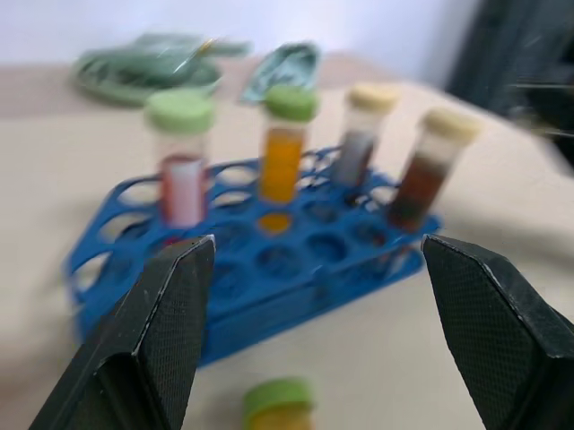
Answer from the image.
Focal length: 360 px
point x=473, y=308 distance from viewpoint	76 mm
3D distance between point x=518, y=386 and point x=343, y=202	221 mm
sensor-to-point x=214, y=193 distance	270 mm
